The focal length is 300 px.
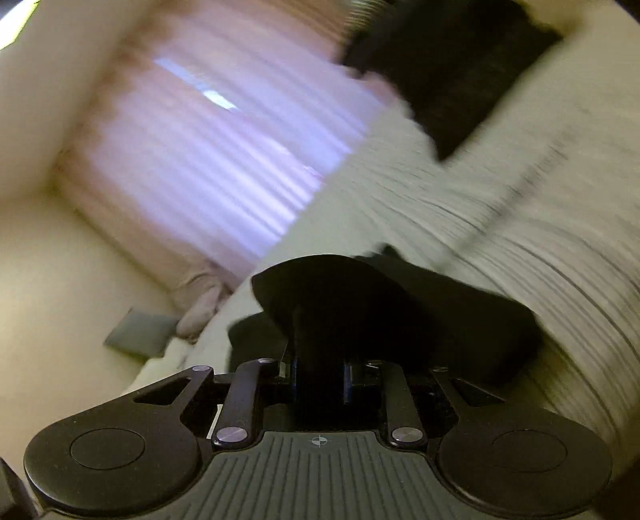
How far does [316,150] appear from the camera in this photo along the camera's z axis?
1767 millimetres

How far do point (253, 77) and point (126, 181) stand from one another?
1.209 metres

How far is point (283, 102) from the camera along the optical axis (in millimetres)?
1632

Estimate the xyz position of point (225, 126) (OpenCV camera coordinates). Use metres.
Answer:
(-0.621, -0.998, 1.686)

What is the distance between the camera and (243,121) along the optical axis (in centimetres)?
167.8

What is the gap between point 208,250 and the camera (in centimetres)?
205.1

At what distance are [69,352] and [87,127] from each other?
5.751 ft

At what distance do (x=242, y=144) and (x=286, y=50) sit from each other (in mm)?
693

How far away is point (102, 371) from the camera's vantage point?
132.8 cm

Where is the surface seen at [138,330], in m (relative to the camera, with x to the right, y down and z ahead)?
(-1.173, 0.318, 1.639)

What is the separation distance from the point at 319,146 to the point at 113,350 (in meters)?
1.810

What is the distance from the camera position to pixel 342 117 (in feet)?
5.476

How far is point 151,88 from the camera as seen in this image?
152.6 cm

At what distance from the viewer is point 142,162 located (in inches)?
69.73

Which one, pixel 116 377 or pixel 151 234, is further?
pixel 151 234

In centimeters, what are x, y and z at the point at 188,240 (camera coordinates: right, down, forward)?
(-97.1, -29.3, 202.1)

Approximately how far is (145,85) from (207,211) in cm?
109.8

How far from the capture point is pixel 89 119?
1.588m

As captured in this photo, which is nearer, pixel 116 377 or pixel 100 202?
pixel 116 377

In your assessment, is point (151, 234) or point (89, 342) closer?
point (89, 342)

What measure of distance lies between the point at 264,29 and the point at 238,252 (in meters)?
1.569
